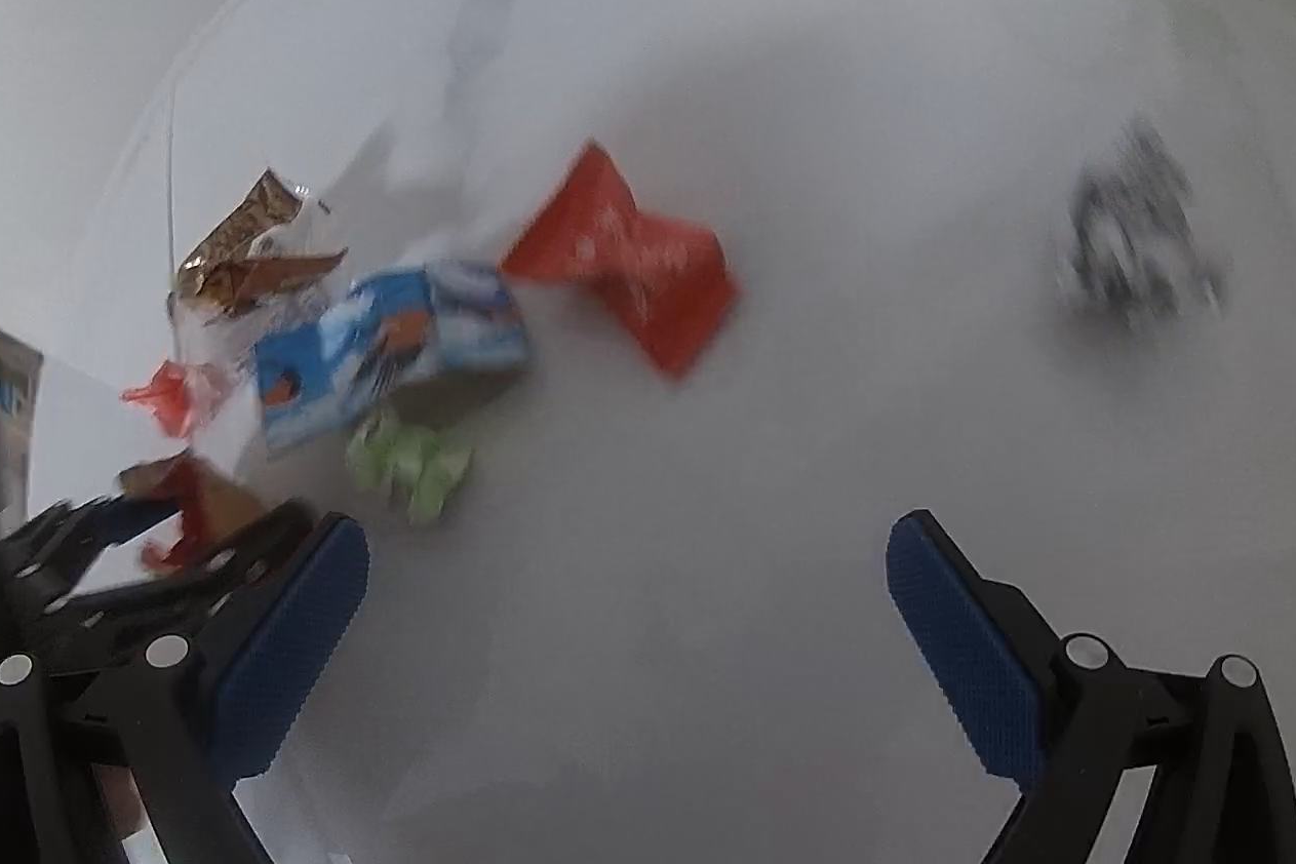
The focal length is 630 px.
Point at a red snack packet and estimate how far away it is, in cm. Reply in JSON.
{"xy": [658, 274], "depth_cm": 20.2}
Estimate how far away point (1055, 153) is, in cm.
19.7
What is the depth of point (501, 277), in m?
0.242
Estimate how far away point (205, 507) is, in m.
0.193
